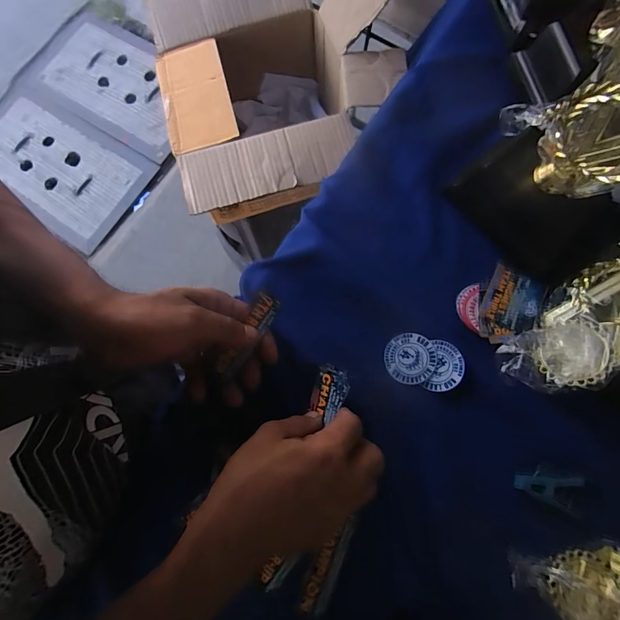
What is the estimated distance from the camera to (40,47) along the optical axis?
5.285 ft

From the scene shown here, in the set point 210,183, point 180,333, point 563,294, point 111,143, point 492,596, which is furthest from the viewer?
point 111,143

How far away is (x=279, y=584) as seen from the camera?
1.008 ft

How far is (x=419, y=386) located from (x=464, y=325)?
0.070 metres

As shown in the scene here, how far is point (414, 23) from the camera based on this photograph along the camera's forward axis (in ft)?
2.156

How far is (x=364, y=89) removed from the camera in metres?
0.592

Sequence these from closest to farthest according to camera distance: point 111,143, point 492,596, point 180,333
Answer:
point 180,333, point 492,596, point 111,143

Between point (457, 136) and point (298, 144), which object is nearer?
point (457, 136)

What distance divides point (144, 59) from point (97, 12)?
30.0 cm

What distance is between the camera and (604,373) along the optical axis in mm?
309

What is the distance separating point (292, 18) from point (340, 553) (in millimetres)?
737

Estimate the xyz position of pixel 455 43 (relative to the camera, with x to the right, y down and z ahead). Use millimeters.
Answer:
(159, -292, 411)

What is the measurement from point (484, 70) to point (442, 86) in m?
0.051

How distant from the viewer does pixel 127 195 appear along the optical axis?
59.29 inches

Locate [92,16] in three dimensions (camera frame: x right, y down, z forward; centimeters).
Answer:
(-94.8, -127.9, 163.8)

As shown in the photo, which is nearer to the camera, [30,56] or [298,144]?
[298,144]

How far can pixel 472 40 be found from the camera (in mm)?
411

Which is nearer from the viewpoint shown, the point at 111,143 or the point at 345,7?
the point at 345,7

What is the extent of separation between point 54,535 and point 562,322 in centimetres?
43.7

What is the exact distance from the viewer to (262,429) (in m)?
0.278

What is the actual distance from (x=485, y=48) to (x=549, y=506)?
455 mm

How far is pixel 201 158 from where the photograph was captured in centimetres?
56.8

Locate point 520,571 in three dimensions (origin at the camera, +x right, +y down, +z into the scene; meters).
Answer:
(0.169, 0.209, 0.301)
